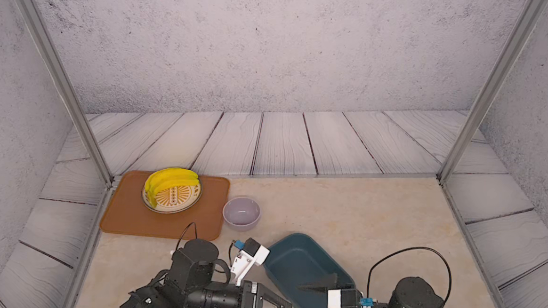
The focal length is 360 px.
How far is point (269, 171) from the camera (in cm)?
125.6
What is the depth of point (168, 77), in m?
0.99
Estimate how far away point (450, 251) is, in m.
1.04
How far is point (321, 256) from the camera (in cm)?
96.8
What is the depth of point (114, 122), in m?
1.10
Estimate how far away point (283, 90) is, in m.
1.02
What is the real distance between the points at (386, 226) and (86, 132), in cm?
97.0
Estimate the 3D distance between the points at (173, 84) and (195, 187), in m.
0.34
